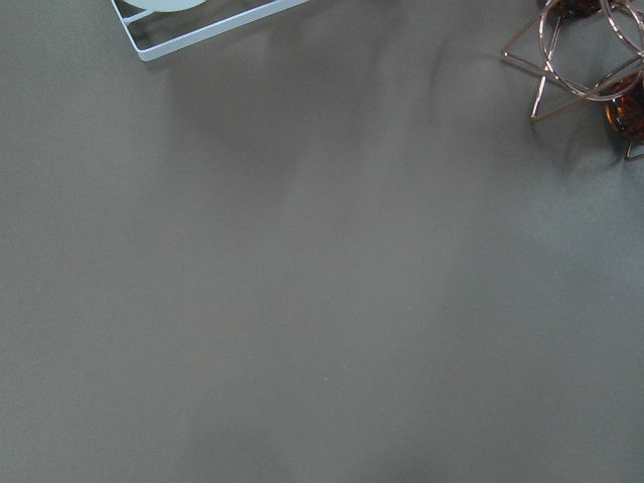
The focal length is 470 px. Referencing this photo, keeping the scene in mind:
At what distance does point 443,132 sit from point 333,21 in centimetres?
11.9

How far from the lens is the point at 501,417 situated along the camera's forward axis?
0.35 m

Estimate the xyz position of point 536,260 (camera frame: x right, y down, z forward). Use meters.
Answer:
(0.166, 0.012, 0.362)

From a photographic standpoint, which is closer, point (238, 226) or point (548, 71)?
point (238, 226)

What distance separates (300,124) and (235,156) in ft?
0.17

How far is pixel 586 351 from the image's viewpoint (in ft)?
1.18

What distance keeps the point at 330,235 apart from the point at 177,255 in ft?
0.36

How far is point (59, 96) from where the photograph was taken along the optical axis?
1.062ft

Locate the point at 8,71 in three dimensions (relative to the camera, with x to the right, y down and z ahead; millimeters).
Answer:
(-216, -119, 320)

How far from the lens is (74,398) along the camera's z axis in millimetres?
307

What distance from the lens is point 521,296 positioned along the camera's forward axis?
35.7 centimetres

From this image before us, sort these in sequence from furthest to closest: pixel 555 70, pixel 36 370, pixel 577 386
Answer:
1. pixel 555 70
2. pixel 577 386
3. pixel 36 370

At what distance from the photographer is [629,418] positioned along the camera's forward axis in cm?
35.9

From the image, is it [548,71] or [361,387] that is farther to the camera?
[548,71]

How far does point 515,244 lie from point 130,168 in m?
0.29

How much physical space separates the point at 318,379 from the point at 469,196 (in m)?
0.18

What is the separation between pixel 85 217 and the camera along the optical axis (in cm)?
31.9

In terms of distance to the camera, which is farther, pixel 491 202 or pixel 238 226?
pixel 491 202

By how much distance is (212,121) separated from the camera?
337mm

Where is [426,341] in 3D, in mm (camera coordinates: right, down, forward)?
(76, 71, 343)

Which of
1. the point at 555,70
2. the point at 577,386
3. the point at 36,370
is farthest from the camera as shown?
the point at 555,70

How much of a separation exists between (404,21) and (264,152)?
6.03 inches

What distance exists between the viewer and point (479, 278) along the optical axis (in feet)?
1.16
